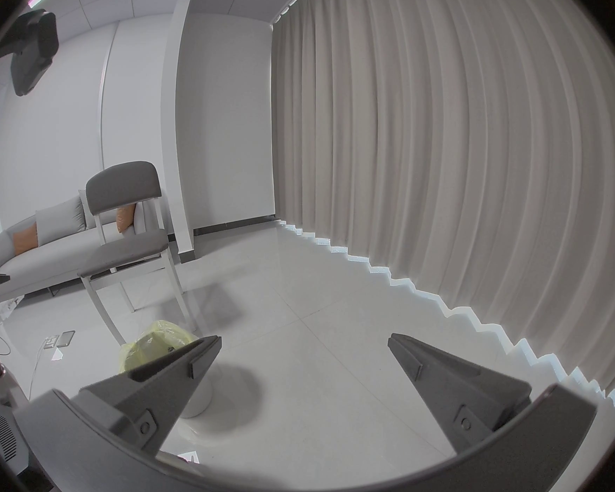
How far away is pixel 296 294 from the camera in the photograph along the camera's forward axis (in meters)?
1.011

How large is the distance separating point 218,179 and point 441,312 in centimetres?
238.6

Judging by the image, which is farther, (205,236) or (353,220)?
(205,236)

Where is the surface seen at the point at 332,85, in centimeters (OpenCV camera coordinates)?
(21.2, -132.5, 120.7)

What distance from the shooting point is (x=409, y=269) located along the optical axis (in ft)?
3.437

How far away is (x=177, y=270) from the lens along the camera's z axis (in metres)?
1.240

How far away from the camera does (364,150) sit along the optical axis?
1107 mm

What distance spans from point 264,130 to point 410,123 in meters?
1.846

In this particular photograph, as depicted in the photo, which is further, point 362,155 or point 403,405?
point 362,155

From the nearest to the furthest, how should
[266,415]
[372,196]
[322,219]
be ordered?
[266,415], [372,196], [322,219]

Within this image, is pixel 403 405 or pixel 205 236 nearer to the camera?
pixel 403 405

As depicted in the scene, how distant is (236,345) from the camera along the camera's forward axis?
68.0 cm

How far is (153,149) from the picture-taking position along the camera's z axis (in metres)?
1.423

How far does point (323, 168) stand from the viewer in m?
1.506

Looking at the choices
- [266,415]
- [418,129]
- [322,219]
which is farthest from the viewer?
[322,219]

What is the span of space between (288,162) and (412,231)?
150.6 centimetres

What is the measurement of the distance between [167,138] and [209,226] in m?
1.181

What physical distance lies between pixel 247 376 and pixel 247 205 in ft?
6.669

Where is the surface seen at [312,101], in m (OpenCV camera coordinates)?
(0.050, -1.318, 1.402)

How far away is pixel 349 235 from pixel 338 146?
0.679 m

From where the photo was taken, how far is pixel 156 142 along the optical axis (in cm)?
141.3

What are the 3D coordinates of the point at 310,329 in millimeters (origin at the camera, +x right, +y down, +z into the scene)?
(14, 375, 778)

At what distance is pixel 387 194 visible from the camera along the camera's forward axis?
41.20 inches
